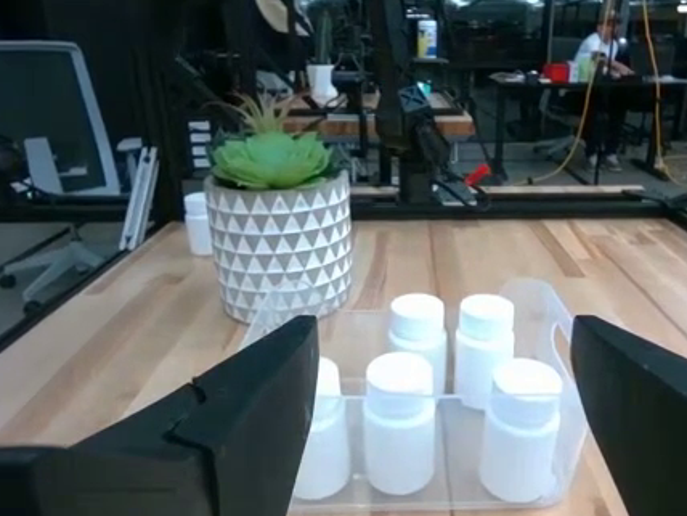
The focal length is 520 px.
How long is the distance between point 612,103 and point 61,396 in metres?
3.86

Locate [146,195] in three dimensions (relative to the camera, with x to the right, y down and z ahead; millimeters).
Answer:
(-260, -84, 737)

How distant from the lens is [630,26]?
10.970 ft

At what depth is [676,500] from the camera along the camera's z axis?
0.07 m

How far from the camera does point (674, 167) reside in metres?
3.81

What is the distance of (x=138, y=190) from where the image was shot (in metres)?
0.74

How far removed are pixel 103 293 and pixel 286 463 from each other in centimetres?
54.4

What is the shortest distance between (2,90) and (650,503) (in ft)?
8.69

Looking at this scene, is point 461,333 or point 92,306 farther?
point 92,306

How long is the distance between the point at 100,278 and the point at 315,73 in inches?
62.64

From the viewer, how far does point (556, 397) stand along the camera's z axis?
0.779 feet

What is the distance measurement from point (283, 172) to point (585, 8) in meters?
3.78

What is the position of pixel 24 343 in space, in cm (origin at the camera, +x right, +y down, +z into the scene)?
(-27.2, 7.3, 48.5)

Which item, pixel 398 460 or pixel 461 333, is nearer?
pixel 398 460

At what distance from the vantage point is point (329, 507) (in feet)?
0.94

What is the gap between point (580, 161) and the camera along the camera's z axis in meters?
3.65

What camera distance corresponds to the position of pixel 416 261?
0.61 metres

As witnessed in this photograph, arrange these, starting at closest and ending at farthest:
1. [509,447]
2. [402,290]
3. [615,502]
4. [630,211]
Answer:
[509,447]
[615,502]
[402,290]
[630,211]

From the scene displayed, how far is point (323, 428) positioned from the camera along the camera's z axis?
0.841 feet

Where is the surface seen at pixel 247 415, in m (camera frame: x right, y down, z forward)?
(-0.012, 0.020, 0.067)

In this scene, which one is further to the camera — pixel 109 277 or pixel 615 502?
pixel 109 277

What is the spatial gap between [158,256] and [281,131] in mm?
263

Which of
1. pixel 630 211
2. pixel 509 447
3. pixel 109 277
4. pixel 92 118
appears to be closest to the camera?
pixel 509 447
